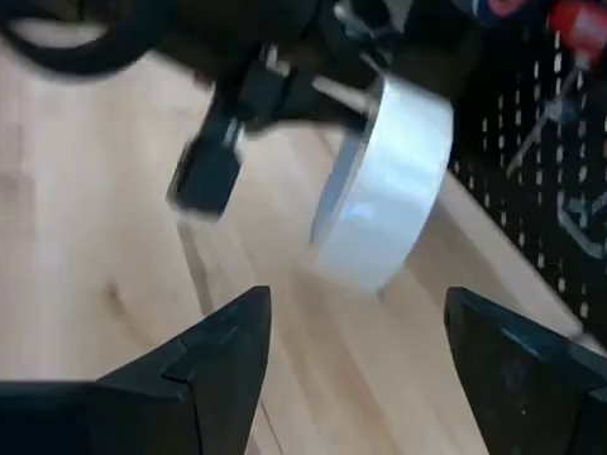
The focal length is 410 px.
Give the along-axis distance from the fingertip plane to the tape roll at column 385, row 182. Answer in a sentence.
Along the gripper's pointing direction, the tape roll at column 385, row 182 lies ahead of the fingertips by 7.8 cm.
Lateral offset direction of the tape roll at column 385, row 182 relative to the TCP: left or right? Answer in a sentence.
Aligning the TCP with the tape roll at column 385, row 182 requires a shift to the right.
